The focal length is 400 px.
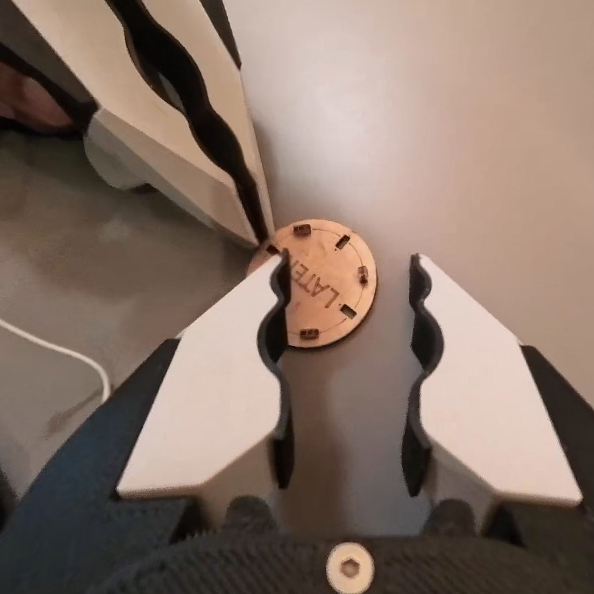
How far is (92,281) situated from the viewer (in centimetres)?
19.1

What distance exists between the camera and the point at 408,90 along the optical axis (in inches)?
6.82

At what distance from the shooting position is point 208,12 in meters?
0.154

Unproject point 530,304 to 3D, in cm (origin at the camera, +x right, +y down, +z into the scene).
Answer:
(8.6, 0.3, 13.5)

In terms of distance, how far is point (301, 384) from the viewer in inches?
5.98

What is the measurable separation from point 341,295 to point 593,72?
0.143 metres

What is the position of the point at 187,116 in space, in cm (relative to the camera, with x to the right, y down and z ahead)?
(-3.8, -6.7, 15.6)

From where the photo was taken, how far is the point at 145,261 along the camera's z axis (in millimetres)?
186

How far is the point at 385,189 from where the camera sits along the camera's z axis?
163 millimetres

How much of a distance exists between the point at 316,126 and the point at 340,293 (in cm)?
8.1

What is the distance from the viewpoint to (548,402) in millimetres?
71

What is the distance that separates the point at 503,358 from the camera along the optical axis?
82 mm

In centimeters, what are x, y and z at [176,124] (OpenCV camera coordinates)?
(-3.7, -5.7, 13.8)

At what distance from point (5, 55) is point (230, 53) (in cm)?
7.0

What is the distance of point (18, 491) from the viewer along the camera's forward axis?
17.2 centimetres
